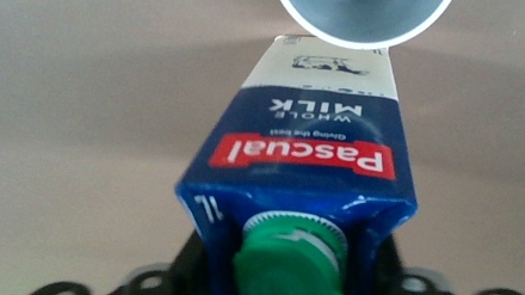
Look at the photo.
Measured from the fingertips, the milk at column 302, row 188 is 5.7 cm away.
